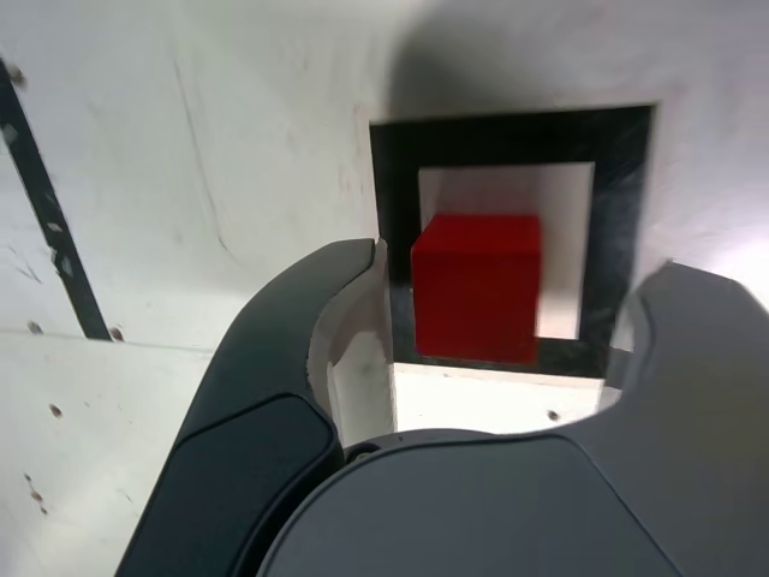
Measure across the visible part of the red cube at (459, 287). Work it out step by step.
Physical size ≈ 3.8 cm
Opposite edges: (413, 287), (538, 289)
Size in pixels = √((538 − 413)² + (289 − 287)²) = 125 px
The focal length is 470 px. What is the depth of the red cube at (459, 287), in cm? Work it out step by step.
Depth = focal length × physical size / size in pixels = 470 × 3.8 / 125 = 14.3 cm
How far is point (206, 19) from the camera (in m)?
0.179
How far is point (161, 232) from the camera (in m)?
0.228
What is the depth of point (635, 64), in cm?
14.7
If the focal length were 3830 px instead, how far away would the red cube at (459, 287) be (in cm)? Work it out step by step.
Depth = focal length × physical size / size in pixels = 3830 × 3.8 / 125 = 116.4 cm
